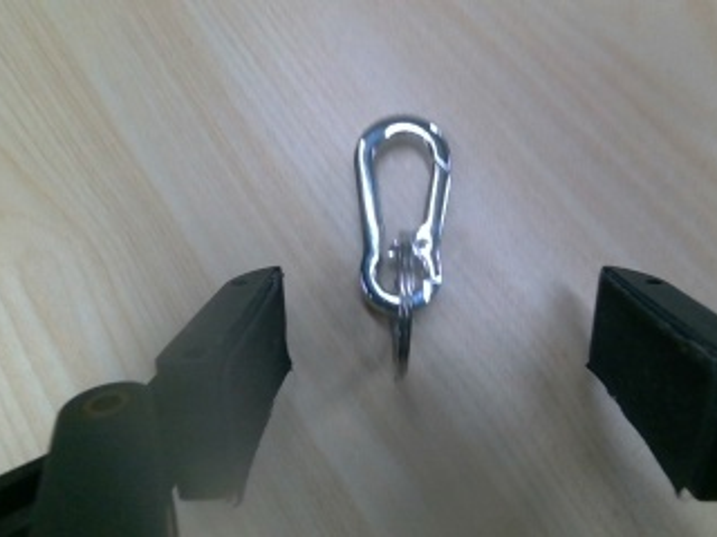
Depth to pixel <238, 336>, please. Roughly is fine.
About 3 in.
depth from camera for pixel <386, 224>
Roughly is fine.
About 5 in.
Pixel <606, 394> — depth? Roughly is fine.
About 4 in.
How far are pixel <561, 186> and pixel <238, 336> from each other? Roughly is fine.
About 3 in.
